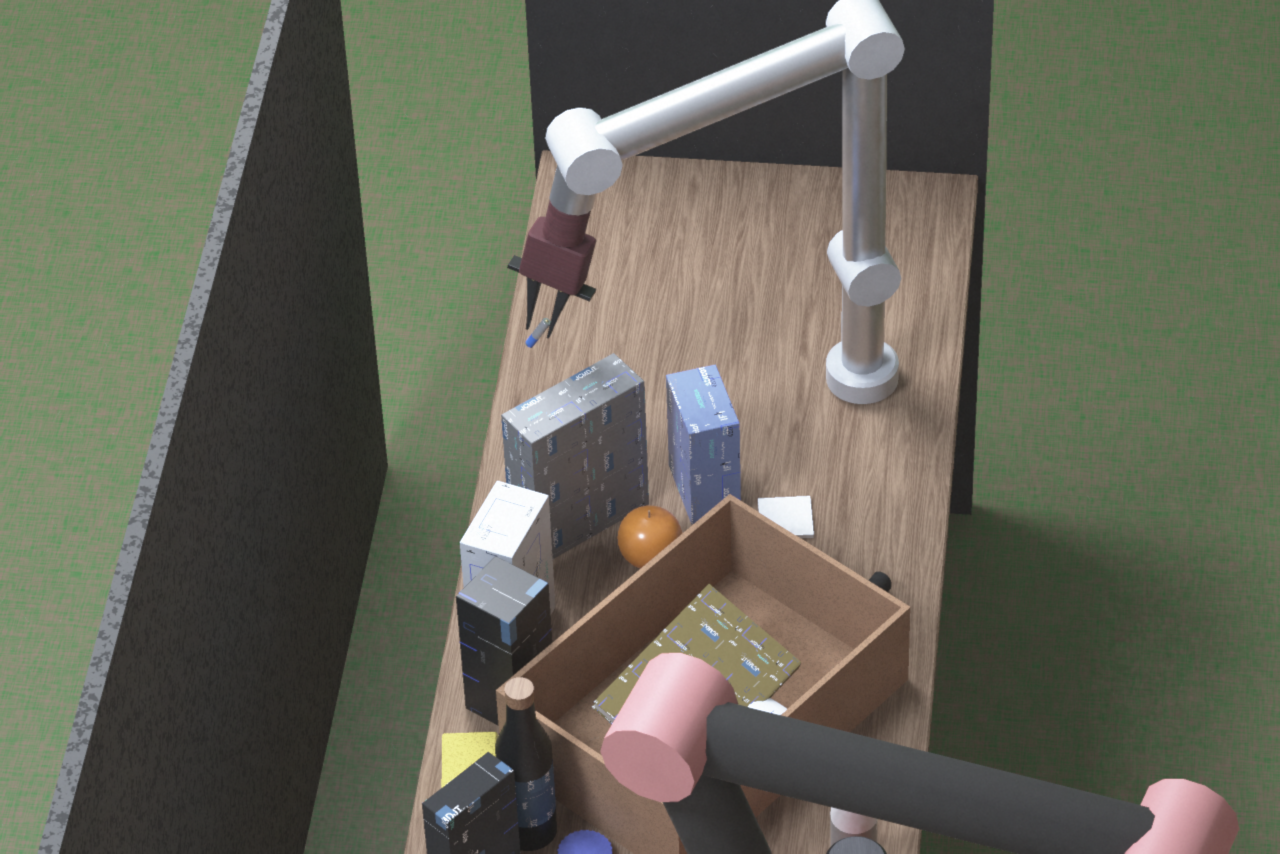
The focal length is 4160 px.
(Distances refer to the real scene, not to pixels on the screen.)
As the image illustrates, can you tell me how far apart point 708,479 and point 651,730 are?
0.818 metres

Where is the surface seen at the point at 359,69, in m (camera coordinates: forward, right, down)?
(6.294, -0.424, -0.540)

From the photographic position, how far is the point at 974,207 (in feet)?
16.854

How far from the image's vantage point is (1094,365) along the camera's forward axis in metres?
5.809

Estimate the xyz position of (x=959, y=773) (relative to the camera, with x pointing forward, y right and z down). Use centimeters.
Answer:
(399.7, 30.7, 33.3)

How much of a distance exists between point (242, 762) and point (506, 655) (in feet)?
1.563

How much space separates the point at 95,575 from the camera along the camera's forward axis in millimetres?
5582

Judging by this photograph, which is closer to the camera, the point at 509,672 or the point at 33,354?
the point at 509,672

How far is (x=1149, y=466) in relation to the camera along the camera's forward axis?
5.670 metres

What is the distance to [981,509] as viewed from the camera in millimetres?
5623

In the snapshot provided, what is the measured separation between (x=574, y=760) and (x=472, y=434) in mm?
1385

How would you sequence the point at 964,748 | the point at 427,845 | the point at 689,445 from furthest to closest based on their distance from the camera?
the point at 964,748, the point at 689,445, the point at 427,845

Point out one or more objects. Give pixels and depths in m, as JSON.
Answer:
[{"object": "box", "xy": [702, 440], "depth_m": 4.680}]

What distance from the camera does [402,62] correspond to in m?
6.302

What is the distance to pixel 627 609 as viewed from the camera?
457.3 centimetres

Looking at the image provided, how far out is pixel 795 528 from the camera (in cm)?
475.8

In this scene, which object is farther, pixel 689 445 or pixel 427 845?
pixel 689 445

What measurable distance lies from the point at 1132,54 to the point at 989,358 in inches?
27.23
